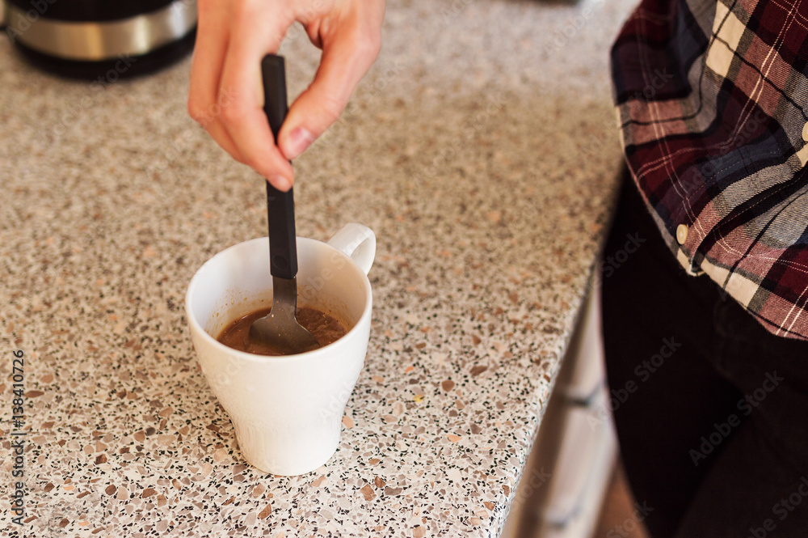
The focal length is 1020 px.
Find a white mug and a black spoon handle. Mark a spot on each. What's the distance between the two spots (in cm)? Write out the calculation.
White mug: at (296, 383), depth ≈ 45.4 cm
Black spoon handle: at (274, 195), depth ≈ 45.5 cm
Offset across the image ≈ 8.4 cm
Depth offset = 45.5 - 45.4 = 0.1 cm
Distance = √(offset across the image² + depth offset²) = √(8.4² + 0.1²) = 8.4 cm
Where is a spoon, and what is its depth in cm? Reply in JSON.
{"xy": [280, 234], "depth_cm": 46.6}
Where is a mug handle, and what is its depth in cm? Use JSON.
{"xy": [356, 244], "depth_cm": 51.7}
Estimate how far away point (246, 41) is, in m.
0.444
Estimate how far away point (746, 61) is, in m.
0.533
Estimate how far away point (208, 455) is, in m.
0.519
